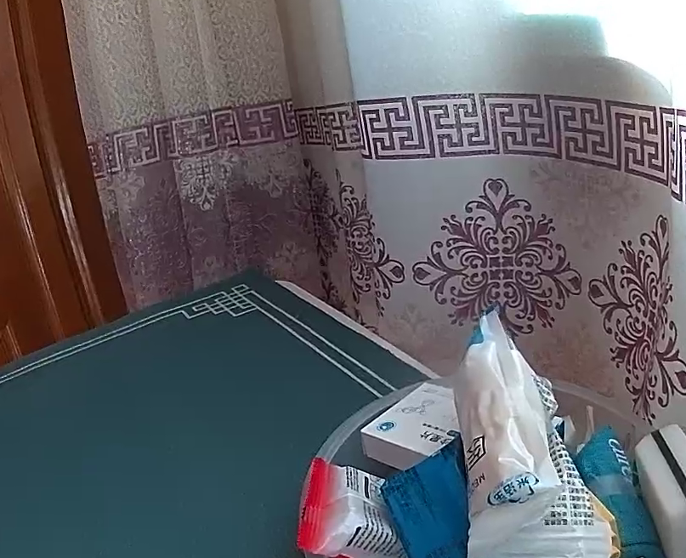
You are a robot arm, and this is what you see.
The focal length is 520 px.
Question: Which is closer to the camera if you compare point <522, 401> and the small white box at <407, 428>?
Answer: point <522, 401>

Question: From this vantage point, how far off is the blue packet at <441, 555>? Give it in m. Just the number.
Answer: 0.196

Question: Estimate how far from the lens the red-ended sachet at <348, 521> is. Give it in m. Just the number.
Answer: 0.216

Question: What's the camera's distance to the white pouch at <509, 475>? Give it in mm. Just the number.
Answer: 179

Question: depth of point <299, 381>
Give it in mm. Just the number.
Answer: 416

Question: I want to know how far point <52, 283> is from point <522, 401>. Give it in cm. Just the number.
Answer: 86.3

